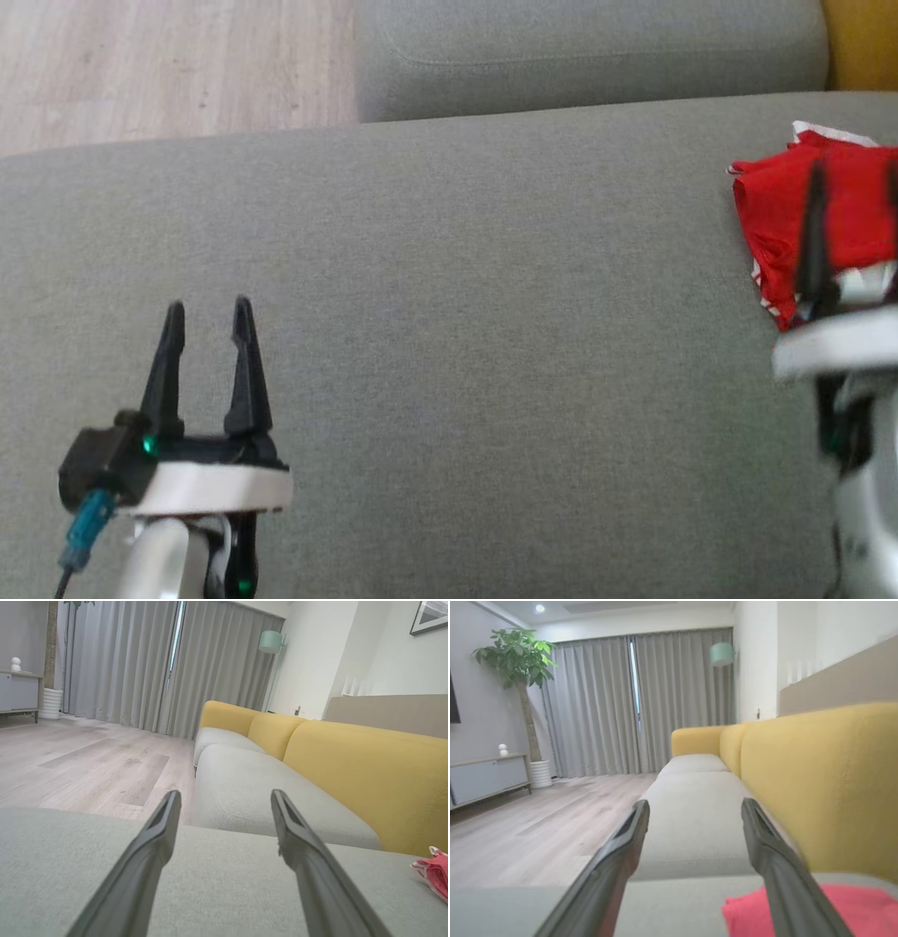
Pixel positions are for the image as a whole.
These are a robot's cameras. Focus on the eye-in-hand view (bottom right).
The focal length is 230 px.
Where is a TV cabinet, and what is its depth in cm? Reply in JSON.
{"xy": [453, 787], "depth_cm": 180.9}
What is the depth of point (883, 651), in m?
0.697
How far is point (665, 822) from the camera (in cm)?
71.0
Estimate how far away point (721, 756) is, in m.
2.401
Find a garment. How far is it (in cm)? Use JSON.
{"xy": [860, 910], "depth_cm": 23.7}
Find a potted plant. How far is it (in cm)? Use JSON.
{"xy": [520, 662], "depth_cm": 259.0}
